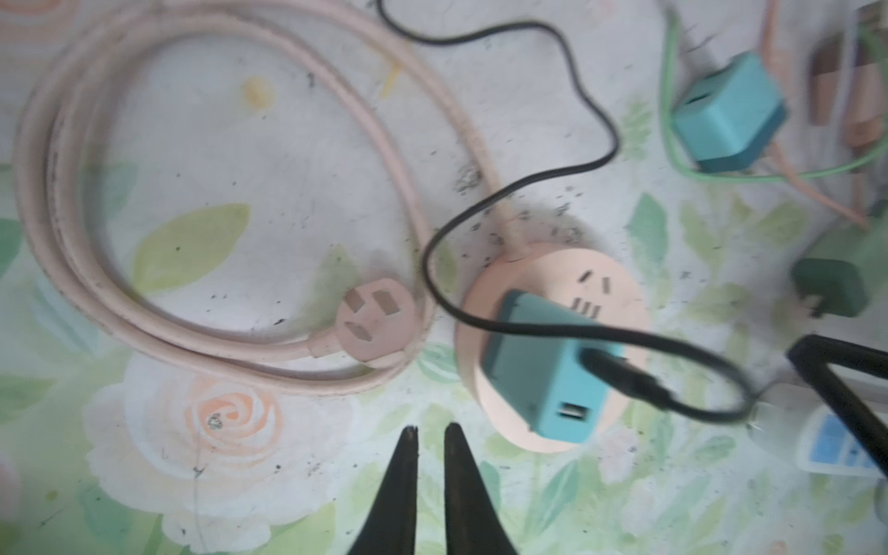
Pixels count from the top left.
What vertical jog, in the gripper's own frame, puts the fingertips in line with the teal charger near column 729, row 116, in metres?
Up: 0.080 metres.
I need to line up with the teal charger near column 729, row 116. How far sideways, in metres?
Right: 0.159 metres.
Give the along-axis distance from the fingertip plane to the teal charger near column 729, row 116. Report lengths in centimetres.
Approximately 11.7 centimetres.
